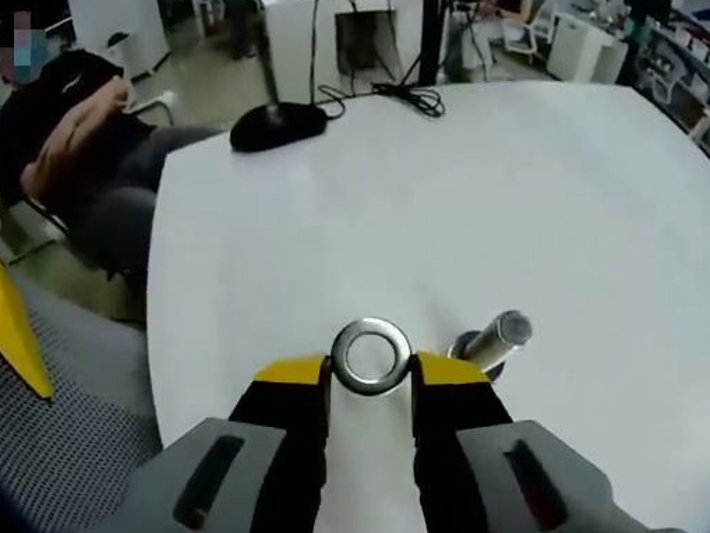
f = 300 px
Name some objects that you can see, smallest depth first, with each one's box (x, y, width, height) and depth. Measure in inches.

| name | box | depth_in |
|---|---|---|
| silver metal cylinder | [448, 310, 85, 63] | 4.8 |
| black computer mouse | [230, 102, 98, 50] | 11.7 |

